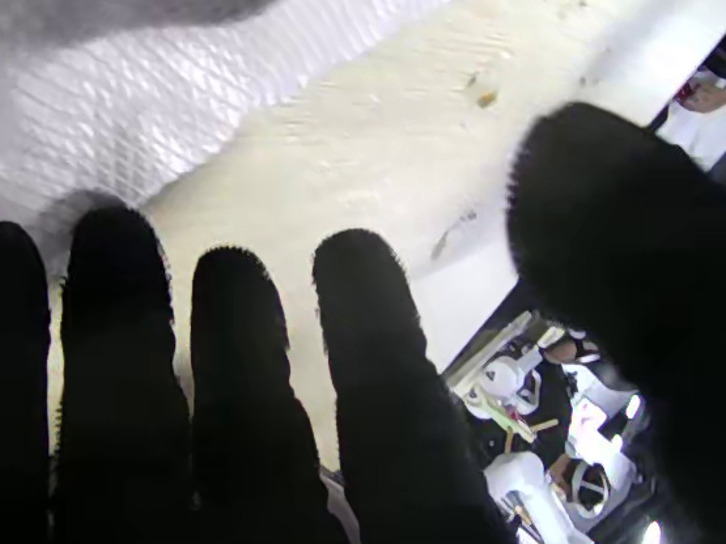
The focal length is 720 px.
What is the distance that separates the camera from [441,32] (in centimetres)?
28.3

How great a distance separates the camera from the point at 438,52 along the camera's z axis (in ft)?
0.96

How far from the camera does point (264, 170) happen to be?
0.774 ft

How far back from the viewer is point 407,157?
353 millimetres

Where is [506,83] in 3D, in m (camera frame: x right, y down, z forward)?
(0.074, -0.102, 0.401)

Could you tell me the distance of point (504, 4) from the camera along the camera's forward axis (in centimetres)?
31.5

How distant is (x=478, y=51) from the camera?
332 millimetres

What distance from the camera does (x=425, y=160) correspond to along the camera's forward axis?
15.02 inches

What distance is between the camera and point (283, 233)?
0.29 metres

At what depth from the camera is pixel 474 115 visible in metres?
0.39

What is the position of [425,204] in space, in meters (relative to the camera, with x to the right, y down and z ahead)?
(0.035, -0.041, 0.442)
